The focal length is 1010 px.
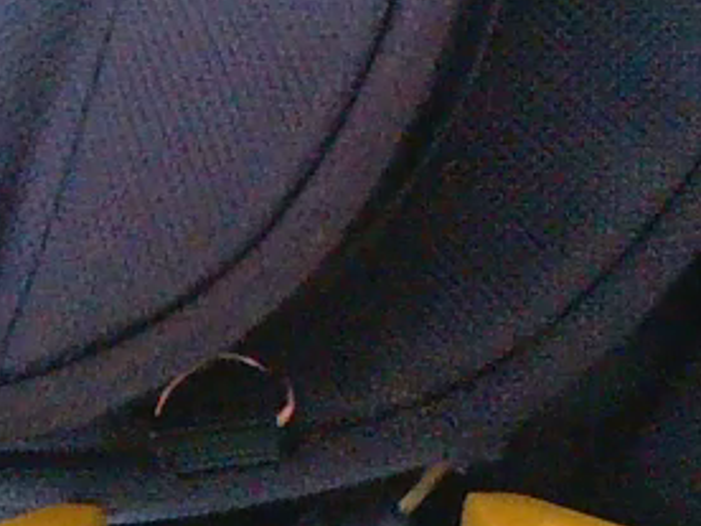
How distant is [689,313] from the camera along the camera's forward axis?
0.341 ft

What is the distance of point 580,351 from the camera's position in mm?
90

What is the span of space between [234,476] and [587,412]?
3.7 cm

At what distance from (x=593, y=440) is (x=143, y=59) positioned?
0.195 ft

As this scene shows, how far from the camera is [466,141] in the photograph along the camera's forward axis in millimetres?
92

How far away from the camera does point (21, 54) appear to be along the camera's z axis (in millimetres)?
84

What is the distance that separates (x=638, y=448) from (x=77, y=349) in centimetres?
5.6

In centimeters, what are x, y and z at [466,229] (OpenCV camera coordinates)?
(1.0, -0.3, 9.1)

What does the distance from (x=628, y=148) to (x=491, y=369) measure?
22 millimetres

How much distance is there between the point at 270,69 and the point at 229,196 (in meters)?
0.011

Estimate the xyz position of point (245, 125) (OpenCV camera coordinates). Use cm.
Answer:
(-0.9, -1.1, 8.3)

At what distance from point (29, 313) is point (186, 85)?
0.024m

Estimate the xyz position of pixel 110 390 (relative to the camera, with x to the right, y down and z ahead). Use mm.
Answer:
(-21, 11, 86)

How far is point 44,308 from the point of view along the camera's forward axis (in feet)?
0.281

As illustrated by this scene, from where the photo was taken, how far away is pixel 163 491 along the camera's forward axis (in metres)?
0.093

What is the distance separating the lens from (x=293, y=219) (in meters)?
0.084

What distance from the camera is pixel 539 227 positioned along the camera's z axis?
8.9 centimetres

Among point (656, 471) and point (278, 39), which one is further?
point (656, 471)

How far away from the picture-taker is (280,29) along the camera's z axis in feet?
0.267
